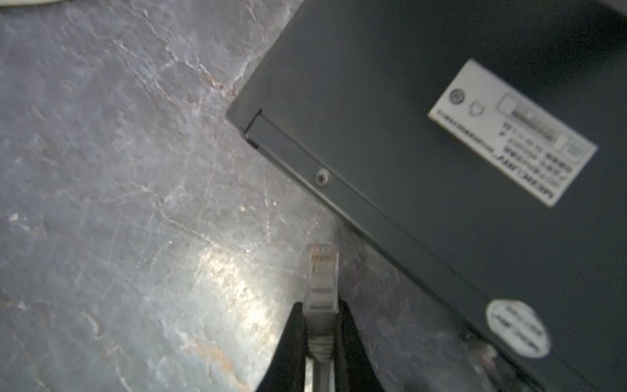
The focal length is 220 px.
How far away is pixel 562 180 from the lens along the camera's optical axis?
69 mm

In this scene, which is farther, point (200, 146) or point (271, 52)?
point (200, 146)

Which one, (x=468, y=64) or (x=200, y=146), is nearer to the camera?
(x=468, y=64)

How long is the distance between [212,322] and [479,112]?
0.14 m

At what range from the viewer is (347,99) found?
3.11 inches

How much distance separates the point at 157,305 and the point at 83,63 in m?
0.12

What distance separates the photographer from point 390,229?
0.08 meters

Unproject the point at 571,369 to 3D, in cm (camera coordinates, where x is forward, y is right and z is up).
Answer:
(6.8, 7.9, -5.0)

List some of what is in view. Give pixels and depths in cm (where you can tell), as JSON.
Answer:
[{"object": "plug", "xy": [321, 282]}, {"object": "switch", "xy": [426, 134], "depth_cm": 7.5}]

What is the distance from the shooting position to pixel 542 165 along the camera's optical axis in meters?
0.07

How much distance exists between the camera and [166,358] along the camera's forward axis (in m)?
0.11

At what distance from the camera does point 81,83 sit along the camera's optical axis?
0.12 m

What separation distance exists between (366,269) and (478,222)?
46 millimetres

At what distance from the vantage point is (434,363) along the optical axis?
9.5 cm

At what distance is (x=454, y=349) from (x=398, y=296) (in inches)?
1.15

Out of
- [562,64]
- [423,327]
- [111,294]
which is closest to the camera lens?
[562,64]

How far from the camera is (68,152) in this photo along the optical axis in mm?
120

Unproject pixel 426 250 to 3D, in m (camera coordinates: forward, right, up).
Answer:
(0.075, 0.038, -0.017)
